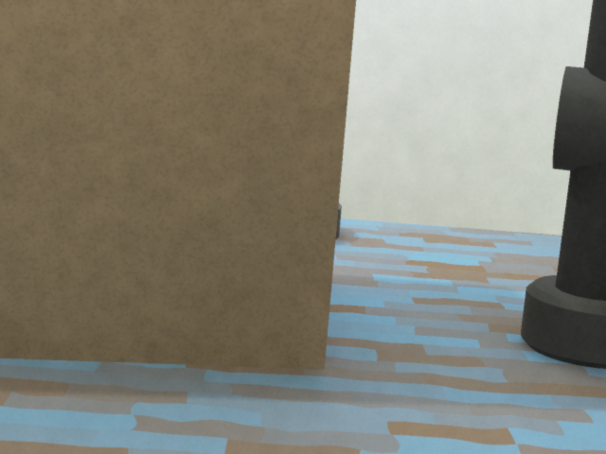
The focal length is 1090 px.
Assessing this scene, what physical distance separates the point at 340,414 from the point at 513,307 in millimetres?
240

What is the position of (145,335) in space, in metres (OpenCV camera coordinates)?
(-0.079, 0.054, 0.540)

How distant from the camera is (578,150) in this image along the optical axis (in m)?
0.584

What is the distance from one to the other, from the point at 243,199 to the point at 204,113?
0.046m

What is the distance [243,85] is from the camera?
0.519 metres

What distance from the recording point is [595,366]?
592 millimetres

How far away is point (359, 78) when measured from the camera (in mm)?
1277

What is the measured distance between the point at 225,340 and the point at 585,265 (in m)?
0.204

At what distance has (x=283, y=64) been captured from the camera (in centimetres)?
52.0

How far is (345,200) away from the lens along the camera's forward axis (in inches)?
51.46

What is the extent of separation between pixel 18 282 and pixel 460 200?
848 millimetres

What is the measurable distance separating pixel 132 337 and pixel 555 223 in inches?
34.16

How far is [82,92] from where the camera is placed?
1.676 feet

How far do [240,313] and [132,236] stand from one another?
0.066 meters

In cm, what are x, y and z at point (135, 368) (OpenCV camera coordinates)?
(-8.2, 7.0, 53.5)

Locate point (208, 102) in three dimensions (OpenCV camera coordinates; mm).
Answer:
(-45, -60, 519)

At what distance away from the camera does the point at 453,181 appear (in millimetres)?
1302

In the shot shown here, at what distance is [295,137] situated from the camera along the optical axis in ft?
1.732
